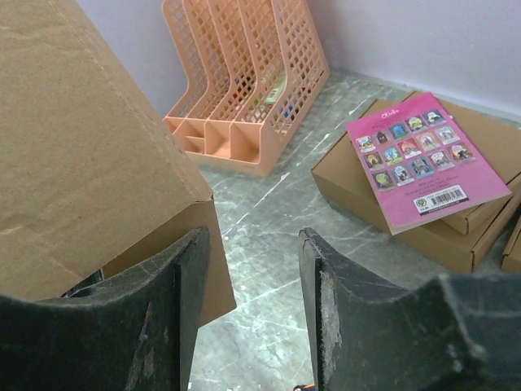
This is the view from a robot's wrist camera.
- Is the box located at column 100, row 189's pixel x-coordinate less than half the image width?
- yes
- If you stood opposite the camera facing the lens, which side is the box located at column 100, row 189 on, left or right?
- right
